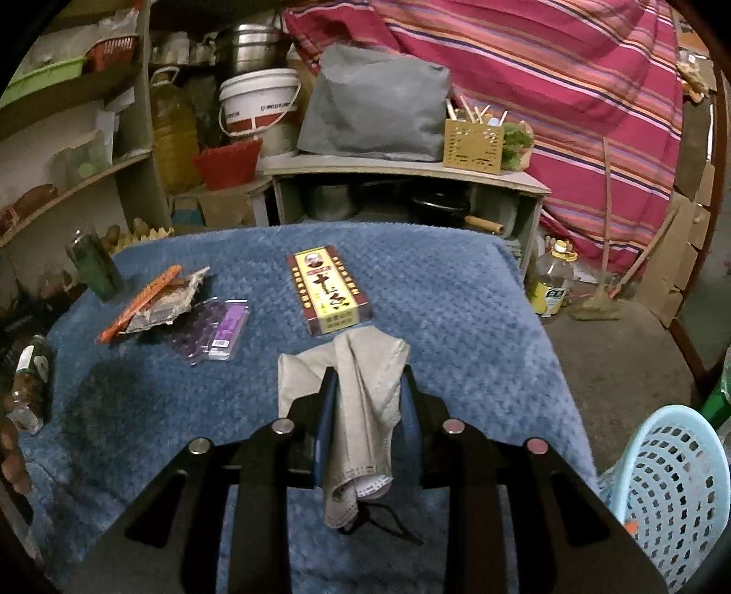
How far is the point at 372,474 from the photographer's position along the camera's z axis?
82 mm

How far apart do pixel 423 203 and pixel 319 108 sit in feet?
1.496

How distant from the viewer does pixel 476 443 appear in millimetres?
67

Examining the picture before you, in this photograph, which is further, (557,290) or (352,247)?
(557,290)

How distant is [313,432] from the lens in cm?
7.5

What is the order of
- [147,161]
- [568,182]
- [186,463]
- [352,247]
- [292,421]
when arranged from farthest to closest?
[568,182], [147,161], [352,247], [292,421], [186,463]

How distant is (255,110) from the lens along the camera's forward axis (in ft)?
2.334

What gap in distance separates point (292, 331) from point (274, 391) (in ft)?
0.225

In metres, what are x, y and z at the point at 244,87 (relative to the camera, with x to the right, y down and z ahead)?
(-0.395, -0.685, 0.650)

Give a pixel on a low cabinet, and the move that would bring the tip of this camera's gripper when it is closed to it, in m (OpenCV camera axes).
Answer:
(402, 183), offset (0.108, -0.398, 0.687)

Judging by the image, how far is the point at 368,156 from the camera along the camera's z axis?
0.729 meters

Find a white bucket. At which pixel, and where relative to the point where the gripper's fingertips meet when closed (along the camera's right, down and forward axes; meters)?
[258, 105], offset (-0.355, -0.669, 0.576)

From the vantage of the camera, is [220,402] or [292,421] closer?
[292,421]

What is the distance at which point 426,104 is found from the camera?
22.94 inches

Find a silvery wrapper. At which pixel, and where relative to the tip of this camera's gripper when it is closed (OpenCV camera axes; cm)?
[171, 299], offset (-22.3, -3.7, 13.4)

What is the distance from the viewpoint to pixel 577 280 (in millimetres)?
1057

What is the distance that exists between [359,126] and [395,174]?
0.187 m

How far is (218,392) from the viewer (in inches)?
7.82

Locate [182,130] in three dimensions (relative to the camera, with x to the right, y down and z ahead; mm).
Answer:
(-627, -579, 674)

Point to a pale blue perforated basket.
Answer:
[671, 494]

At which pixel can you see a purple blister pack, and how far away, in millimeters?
(214, 327), 250 millimeters

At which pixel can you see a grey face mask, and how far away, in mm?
[361, 402], 107 mm

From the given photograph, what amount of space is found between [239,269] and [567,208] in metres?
1.220
